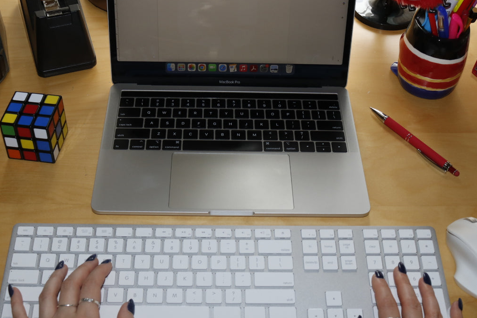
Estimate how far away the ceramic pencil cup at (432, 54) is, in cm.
91.8
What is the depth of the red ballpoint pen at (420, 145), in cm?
89.3
